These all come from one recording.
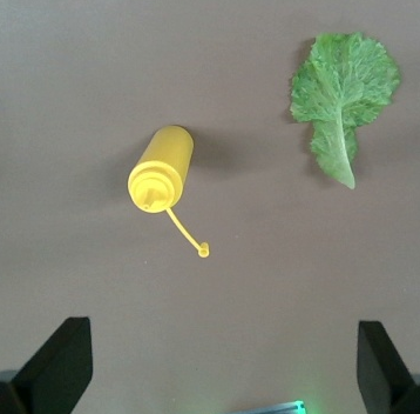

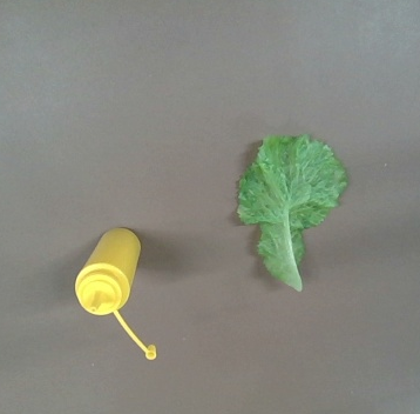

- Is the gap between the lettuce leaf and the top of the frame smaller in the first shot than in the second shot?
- Yes.
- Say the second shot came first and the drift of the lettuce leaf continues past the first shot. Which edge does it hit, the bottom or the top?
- The top.
